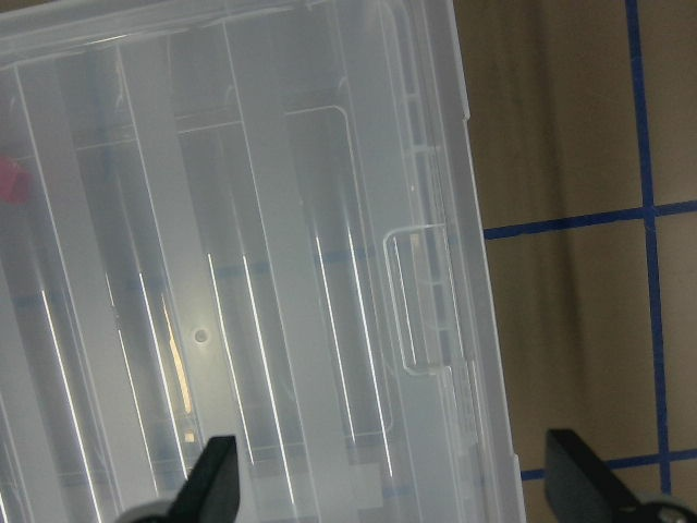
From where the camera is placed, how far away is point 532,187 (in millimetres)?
455

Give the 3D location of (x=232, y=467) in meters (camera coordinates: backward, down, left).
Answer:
(-0.140, 0.058, 0.034)

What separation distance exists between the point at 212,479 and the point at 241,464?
33.8cm

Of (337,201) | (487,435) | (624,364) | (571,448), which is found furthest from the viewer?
(624,364)

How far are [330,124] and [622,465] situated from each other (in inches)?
16.75

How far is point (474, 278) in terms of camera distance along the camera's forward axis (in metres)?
0.286

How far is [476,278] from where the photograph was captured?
285 millimetres

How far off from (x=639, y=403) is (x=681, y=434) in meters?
0.053

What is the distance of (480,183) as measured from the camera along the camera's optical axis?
1.497ft

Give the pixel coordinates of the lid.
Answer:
(272, 274)

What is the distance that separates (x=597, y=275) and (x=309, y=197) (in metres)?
0.274

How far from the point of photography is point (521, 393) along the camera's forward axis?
48.1 centimetres

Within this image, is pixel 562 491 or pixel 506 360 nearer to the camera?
pixel 562 491

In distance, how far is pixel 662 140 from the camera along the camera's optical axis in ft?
1.469

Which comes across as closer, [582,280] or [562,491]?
[562,491]

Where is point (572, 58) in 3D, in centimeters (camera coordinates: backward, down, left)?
(-44.1, -17.5, -19.1)

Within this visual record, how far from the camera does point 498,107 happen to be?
17.61 inches

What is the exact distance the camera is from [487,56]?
0.442 metres
